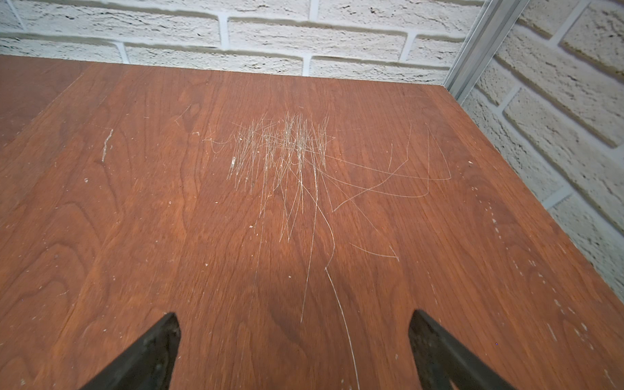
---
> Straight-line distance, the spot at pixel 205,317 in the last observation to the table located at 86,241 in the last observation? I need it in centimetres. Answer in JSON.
{"estimate_cm": 11.5}
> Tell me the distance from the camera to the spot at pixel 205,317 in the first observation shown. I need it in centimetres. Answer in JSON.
{"estimate_cm": 15.4}
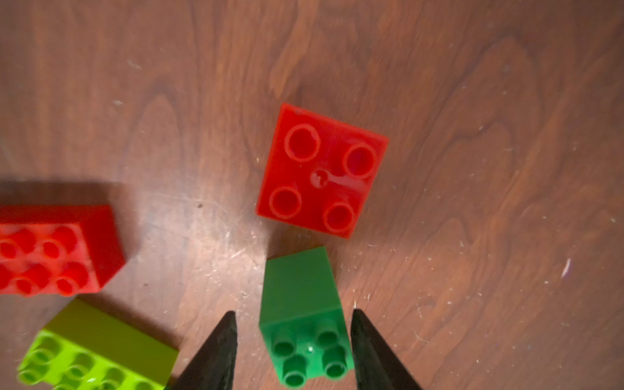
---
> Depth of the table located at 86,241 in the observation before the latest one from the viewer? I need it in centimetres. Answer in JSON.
{"estimate_cm": 16.8}
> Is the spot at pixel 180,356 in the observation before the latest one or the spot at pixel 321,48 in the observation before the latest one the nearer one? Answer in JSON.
{"estimate": "spot at pixel 180,356 in the observation before the latest one"}
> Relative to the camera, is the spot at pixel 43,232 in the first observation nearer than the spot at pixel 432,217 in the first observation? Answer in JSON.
{"estimate": true}
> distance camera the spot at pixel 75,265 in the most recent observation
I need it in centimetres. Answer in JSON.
{"estimate_cm": 8.6}
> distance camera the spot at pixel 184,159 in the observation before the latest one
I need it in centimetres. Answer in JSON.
{"estimate_cm": 23.4}
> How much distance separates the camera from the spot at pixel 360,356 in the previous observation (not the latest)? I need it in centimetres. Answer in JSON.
{"estimate_cm": 15.9}
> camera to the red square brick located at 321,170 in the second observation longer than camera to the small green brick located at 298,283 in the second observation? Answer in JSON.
{"estimate": false}
